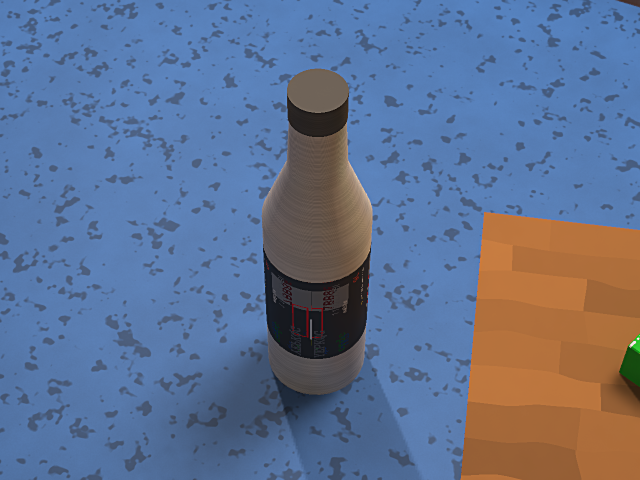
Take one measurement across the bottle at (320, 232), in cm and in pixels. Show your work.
Actual size ≈ 5.8 cm
Edges: (262, 232), (371, 232)
Size in pixels = 371 - 262 = 109 px
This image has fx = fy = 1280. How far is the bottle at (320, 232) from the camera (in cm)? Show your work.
Depth = focal length × actual size / size in pixels = 1280 × 5.8 / 109 = 68.1 cm
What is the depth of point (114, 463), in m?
0.750
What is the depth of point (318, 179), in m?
0.644
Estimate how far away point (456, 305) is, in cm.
82.1
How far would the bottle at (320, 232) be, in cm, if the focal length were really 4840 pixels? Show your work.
Depth = focal length × actual size / size in pixels = 4840 × 5.8 / 109 = 257.5 cm
